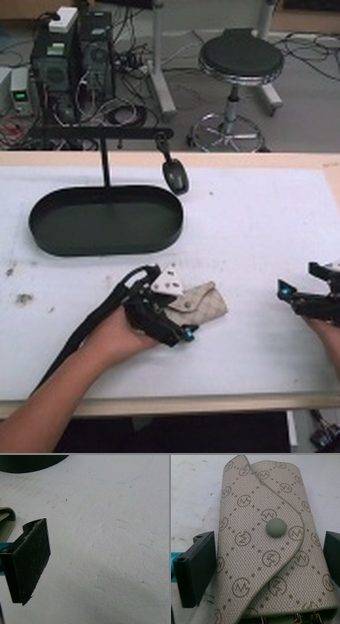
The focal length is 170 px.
Input: Give the depth of the point at (62, 534) relative to the camera. [inches]
Output: 7.0 inches
Input: How far does the point at (141, 516) sit from the point at (94, 587), in inches?
Output: 3.7 inches
Input: If I'm looking through this camera, how far away is the point at (125, 551), in inches?
Output: 6.0 inches
Input: Is it the point at (50, 566) or the point at (59, 513) that's farther from the camera?
Output: the point at (59, 513)
Input: Which one is less deep in the scene, the point at (94, 587) or the point at (109, 499)?
Output: the point at (94, 587)
Input: Compute the depth of the point at (141, 516) in camera coordinates. [inches]
Output: 7.0 inches
